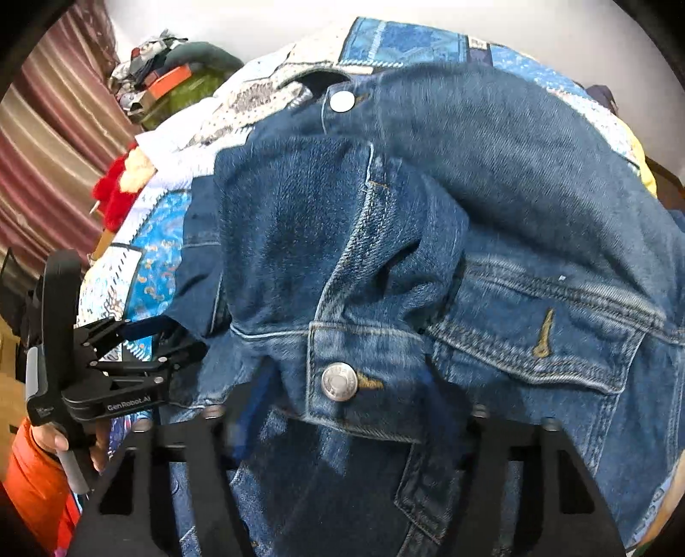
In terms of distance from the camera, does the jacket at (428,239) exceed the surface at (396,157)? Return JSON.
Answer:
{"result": false}
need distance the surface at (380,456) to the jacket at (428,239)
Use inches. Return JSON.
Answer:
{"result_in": 4.1}
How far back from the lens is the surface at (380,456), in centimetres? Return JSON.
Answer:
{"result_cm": 11.0}
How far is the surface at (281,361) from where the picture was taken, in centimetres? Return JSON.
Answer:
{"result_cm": 11.3}
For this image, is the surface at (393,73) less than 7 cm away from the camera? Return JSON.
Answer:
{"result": false}
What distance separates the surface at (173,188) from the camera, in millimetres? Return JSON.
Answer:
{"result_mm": 332}
